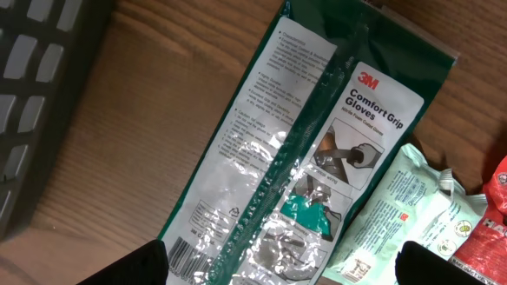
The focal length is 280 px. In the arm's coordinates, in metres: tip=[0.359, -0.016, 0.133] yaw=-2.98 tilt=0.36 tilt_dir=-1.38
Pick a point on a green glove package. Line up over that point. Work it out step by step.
Green glove package: at (342, 81)
Spot straight below the gripper: (280, 183)
Gap right in the image: about 0.046 m
Gap up in the image: about 0.079 m
Image right, in the arm's axes = (cos(yaw), sin(yaw)) = (cos(-2.98), sin(-2.98)) = (-0.987, -0.161)
Image up, in the arm's axes = (-sin(yaw), cos(yaw)) = (0.161, -0.987)
Move = gap right * image right + gap up * image up = 0.046 * (-0.987, -0.161) + 0.079 * (0.161, -0.987) = (-0.033, -0.085) m
Goal = tip + move = (0.359, -0.016) + (-0.033, -0.085) = (0.326, -0.101) m
Distance to move = sqrt((-0.033)^2 + (-0.085)^2) = 0.091 m
Lined up before moving (within 0.02 m)? 0.091 >= 0.02, so no
